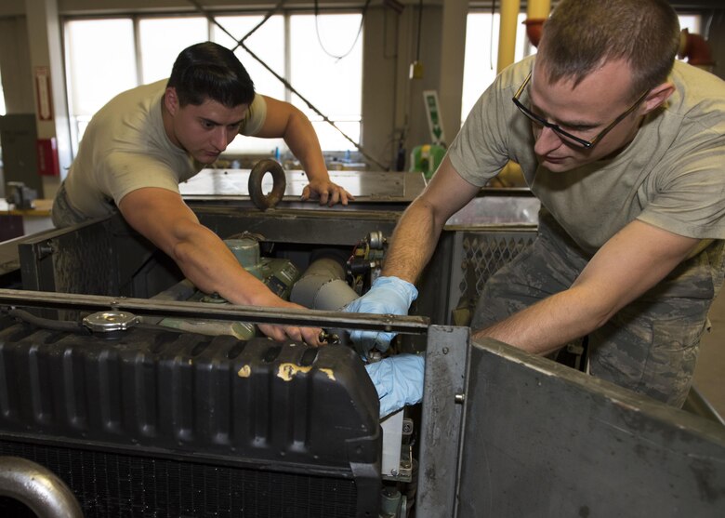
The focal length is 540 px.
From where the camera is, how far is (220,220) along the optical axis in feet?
4.43

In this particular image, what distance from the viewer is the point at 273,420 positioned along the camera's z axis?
0.65 m

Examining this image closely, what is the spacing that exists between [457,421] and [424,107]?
4.83 m

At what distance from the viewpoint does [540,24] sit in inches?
110

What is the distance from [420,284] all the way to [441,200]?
9.3 inches

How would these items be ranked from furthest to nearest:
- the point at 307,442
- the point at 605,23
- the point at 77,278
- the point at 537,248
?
the point at 537,248
the point at 77,278
the point at 605,23
the point at 307,442

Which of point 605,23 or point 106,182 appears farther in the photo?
point 106,182

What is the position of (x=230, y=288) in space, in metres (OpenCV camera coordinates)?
(-0.24, 0.05, 0.98)

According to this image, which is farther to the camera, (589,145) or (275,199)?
(275,199)

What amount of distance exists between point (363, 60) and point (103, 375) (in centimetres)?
531

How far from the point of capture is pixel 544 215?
56.2 inches

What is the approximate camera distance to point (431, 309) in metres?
1.45

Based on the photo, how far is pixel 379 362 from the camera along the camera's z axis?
774 millimetres

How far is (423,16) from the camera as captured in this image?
5.23m

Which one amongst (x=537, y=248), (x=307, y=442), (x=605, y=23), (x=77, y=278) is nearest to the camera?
(x=307, y=442)

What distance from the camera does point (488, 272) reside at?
150 centimetres

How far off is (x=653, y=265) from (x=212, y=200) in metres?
1.07

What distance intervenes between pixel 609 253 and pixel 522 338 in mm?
198

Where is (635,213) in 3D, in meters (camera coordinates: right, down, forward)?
(0.52, -0.09, 1.05)

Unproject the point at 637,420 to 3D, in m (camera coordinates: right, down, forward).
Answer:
(0.26, 0.15, 0.51)

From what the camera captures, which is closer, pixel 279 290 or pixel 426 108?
pixel 279 290

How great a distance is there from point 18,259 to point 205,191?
560mm

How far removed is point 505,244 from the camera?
58.7 inches
